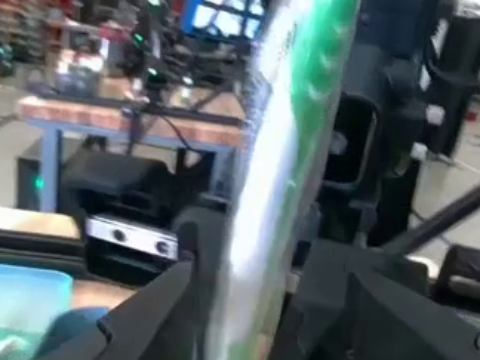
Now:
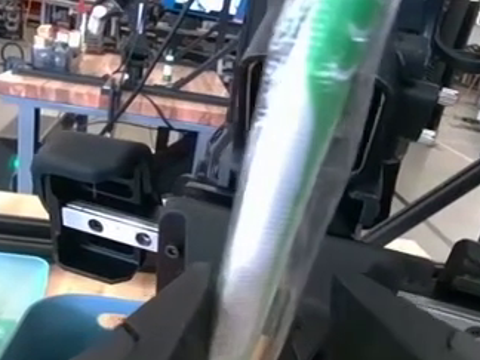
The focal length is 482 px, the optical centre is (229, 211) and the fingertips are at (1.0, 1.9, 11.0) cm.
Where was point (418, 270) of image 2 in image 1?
[414, 278]
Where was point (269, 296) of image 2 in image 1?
[267, 293]
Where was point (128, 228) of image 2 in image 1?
[148, 238]
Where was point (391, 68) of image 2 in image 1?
[381, 90]
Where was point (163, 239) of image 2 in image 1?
[181, 247]
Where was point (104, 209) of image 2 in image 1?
[126, 220]
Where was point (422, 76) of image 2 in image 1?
[413, 96]
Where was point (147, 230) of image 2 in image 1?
[166, 239]
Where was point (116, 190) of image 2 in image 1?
[137, 203]
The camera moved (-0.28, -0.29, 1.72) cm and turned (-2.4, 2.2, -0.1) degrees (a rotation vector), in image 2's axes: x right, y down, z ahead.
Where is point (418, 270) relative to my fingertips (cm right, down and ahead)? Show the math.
Match in image 1: (414, 278)
Lens distortion: small
Without the rotation = (414, 278) rotated by (2.4, -2.2, 0.1) degrees = (392, 257)
Shift in x = 392 − 418 = -26 px
Pixels from centre = 392 − 229 = 163 px
Depth = (focal length × move right − pixels from centre × move ahead) / shift = (482 × (-0.28) − 163 × 1.72) / (-26) = (-134.96 − 280.36) / (-26) = -415.32 / (-26) = 16.0 cm
Right of the camera = (x − centre x) × depth / focal length = (418 − 229) × 16.0 / 482 = 6.3 cm
Down from the camera = (y − centre y) × depth / focal length = (270 − 211) × 16.0 / 482 = 2.0 cm
From the fingertips = (right, down, depth) − fingertips = (6.3, 2.0, 16.0) − (1.0, 1.9, 11.0) = (5.3, 0.1, 5.0) cm
Between the fingers? no
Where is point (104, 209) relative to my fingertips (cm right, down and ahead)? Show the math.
Match in image 1: (126, 220)
Lens distortion: small
Without the rotation = (126, 220) rotated by (2.4, -2.2, 0.1) degrees = (106, 200)
Shift in y = 200 − 209 = -9 px, too small to triangulate
Depth ≈ 18.8 cm
Right of the camera = (x − centre x) × depth / focal length = (104 − 229) × 18.8 / 482 = -4.9 cm
Down from the camera = (y − centre y) × depth / focal length = (209 − 211) × 18.8 / 482 = -0.1 cm
From the fingertips = (right, down, depth) − fingertips = (-4.9, -0.1, 18.8) − (1.0, 1.9, 11.0) = (-5.9, -2.0, 7.8) cm
Between the fingers? no
